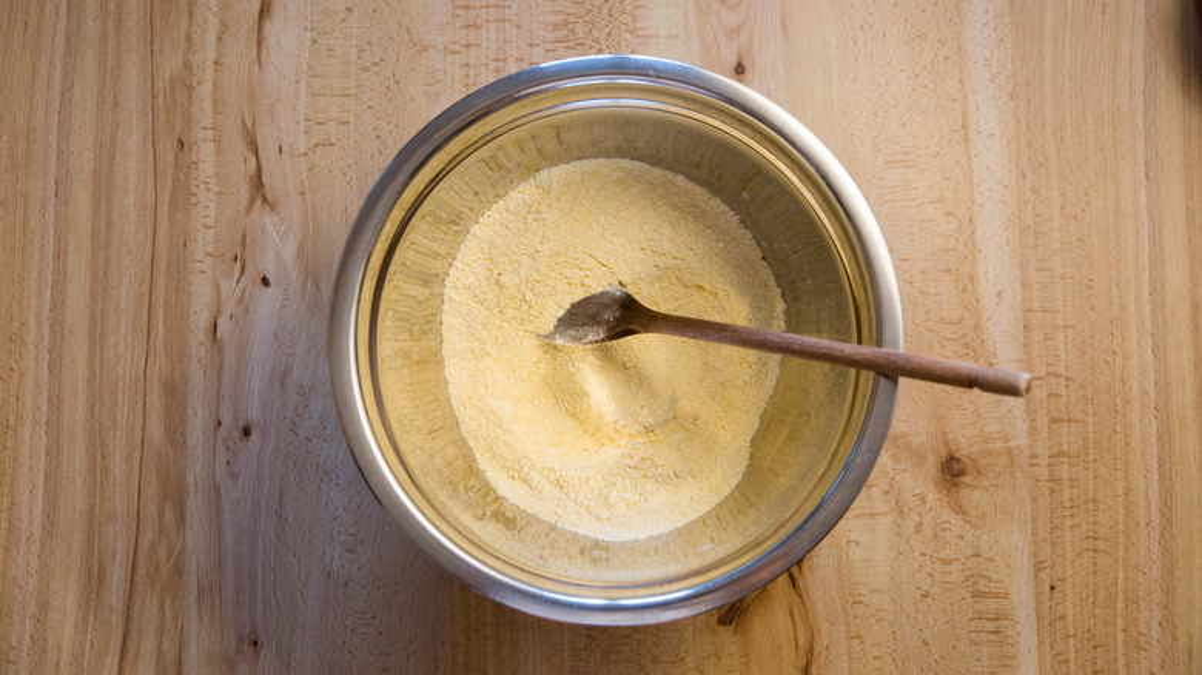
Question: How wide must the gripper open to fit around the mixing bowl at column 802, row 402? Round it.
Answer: approx. 29 centimeters

